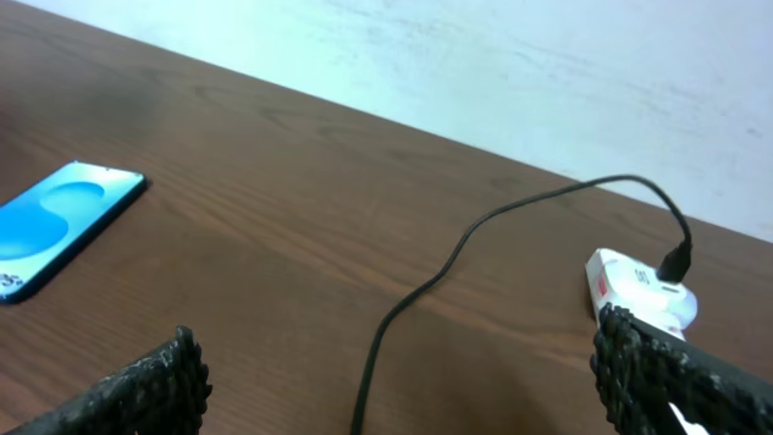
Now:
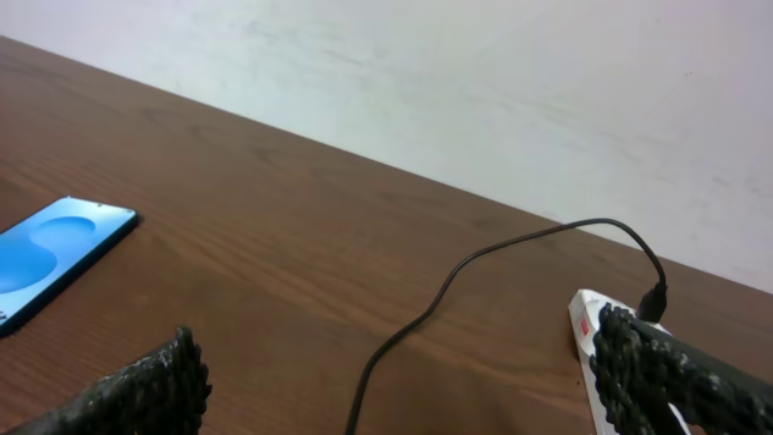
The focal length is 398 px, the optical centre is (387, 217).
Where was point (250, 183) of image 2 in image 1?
[259, 145]
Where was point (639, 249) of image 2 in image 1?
[663, 207]
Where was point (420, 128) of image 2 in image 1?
[433, 83]
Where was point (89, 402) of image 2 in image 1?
on the gripper
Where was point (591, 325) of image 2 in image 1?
[609, 285]
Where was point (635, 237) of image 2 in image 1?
[661, 195]
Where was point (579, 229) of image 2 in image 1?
[599, 186]
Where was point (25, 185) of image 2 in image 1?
[32, 150]
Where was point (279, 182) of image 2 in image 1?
[287, 143]
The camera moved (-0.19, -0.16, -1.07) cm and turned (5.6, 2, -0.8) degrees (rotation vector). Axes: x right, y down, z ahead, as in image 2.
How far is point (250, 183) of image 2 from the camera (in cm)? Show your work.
In image 1: (259, 145)
Lens distortion: small
Without the rotation = (259, 145) rotated by (-5.6, -2, 0.8) degrees = (246, 182)
Disparity in x = 246 − 250 = -4 px, too small to triangulate
Depth ≈ 48.9 cm
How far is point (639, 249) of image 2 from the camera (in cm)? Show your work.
In image 1: (663, 207)
Lens distortion: small
Without the rotation = (663, 207) rotated by (-5.6, -2, 0.8) degrees = (643, 249)
Disparity in x = 643 − 639 = 4 px, too small to triangulate
Depth ≈ 58.8 cm
